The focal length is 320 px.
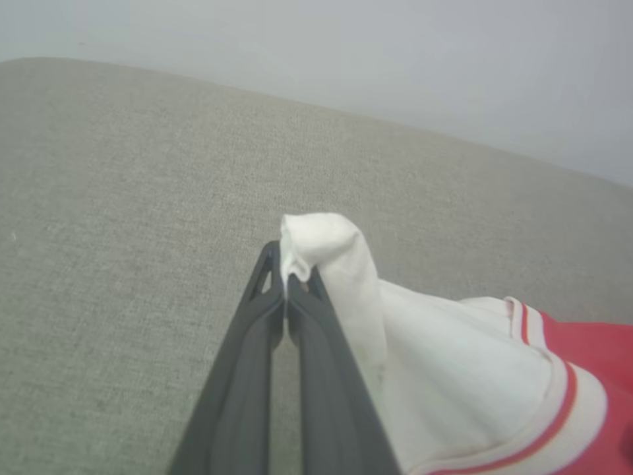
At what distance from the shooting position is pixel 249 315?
7.4 cm

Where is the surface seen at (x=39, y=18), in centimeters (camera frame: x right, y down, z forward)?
(-43.5, -34.5, 44.9)

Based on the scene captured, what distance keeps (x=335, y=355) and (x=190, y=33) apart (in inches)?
22.10

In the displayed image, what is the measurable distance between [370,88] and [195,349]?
503mm

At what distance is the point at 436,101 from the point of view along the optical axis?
543mm

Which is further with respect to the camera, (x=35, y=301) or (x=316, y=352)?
(x=35, y=301)

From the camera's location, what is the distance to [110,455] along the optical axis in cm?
12.0

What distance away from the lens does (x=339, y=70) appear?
1.666 ft

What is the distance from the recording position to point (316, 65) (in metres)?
0.502

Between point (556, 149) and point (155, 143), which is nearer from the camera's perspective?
point (155, 143)

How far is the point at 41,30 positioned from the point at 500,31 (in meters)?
0.712

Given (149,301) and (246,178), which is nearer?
(149,301)

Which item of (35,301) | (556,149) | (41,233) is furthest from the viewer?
(556,149)

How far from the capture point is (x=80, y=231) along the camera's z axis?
17.4 centimetres

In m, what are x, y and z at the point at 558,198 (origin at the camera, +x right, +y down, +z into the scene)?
(0.238, -0.038, 0.323)

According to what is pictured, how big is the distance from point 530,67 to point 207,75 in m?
0.513

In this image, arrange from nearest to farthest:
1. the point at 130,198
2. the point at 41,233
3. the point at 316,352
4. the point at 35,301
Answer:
the point at 316,352, the point at 35,301, the point at 41,233, the point at 130,198

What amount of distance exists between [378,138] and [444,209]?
110 millimetres

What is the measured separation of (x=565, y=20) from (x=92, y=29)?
70.7cm

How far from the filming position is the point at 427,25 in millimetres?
461

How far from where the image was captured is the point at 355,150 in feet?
0.990

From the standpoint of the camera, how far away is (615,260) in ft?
0.894

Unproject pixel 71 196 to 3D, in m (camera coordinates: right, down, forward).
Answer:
(-0.153, -0.026, 0.189)
